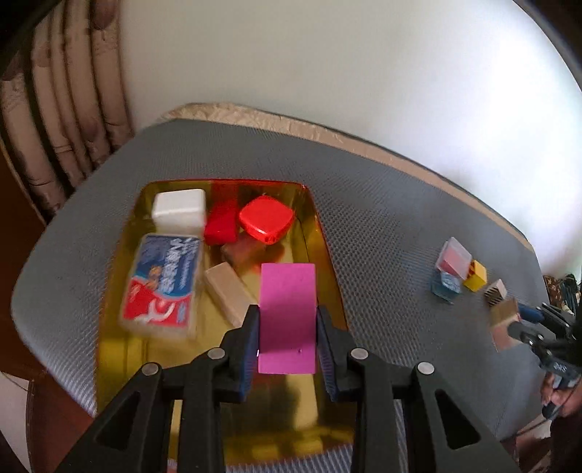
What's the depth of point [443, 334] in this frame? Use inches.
about 8.1 in
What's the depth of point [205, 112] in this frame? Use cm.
about 39.3 cm
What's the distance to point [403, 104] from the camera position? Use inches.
about 14.6 in
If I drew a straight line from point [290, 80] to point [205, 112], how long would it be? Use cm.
about 19.7 cm
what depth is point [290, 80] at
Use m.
about 0.386 m
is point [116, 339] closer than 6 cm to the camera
no
